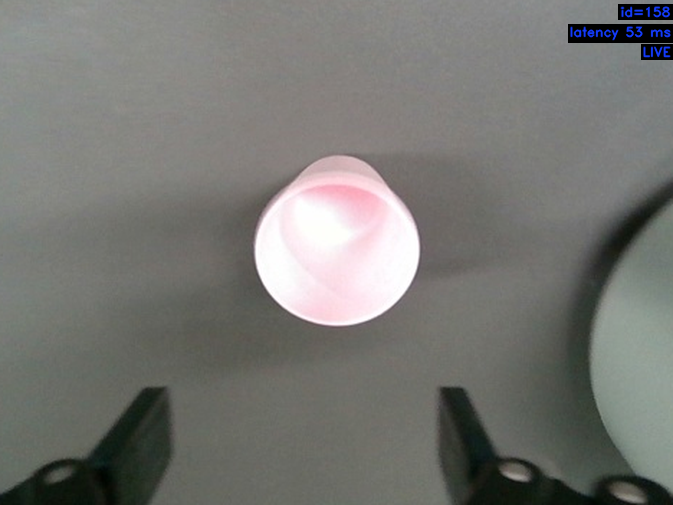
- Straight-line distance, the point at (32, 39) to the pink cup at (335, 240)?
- 20.8 cm
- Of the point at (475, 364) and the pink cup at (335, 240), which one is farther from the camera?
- the point at (475, 364)
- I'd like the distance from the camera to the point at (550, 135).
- 32.3 cm
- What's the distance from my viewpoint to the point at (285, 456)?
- 40.6 cm
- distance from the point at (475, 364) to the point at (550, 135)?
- 15.7 cm
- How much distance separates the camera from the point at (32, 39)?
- 30.6 cm
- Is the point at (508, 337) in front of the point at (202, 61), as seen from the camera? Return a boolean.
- false
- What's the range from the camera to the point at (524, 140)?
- 32.4 cm
